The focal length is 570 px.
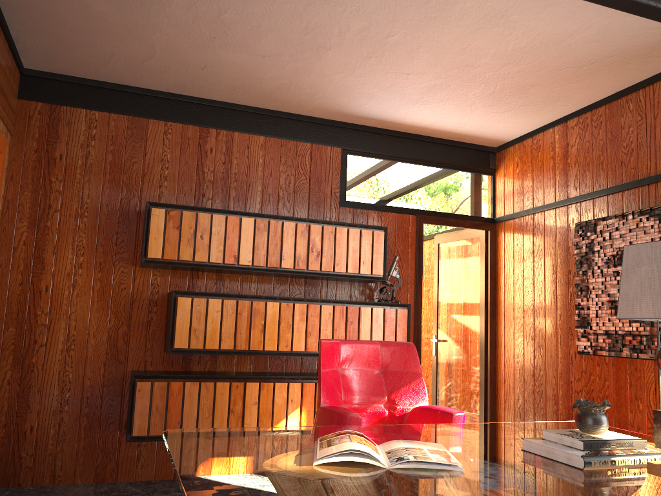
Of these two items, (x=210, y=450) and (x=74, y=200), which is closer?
(x=210, y=450)

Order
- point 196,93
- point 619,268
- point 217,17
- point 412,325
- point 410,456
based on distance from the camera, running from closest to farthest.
point 410,456 < point 217,17 < point 619,268 < point 196,93 < point 412,325

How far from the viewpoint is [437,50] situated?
3.21m

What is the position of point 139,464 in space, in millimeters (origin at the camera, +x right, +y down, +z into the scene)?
(-1215, 1379, 3645)

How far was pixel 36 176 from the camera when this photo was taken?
143 inches

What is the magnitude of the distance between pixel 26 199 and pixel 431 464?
310 centimetres

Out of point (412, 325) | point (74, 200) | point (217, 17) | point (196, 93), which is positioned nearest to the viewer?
point (217, 17)

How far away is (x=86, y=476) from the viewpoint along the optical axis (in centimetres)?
354

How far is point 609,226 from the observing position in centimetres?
358

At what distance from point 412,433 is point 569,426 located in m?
0.80

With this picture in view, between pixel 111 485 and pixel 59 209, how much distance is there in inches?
69.1

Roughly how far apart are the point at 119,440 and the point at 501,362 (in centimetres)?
287

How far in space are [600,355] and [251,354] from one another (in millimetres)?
2189

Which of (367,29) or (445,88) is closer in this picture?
(367,29)

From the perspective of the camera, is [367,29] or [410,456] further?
[367,29]

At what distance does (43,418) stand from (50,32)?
2.27 metres

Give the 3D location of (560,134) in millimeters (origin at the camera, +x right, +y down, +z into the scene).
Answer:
(1664, -819, 4139)

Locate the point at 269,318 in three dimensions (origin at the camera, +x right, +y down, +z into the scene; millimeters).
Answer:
(-396, 455, 3717)

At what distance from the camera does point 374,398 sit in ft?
10.0

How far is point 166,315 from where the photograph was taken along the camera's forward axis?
3806 mm

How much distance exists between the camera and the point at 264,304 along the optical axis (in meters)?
3.72

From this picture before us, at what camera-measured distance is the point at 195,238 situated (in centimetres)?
364

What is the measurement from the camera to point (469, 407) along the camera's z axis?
4.77 metres
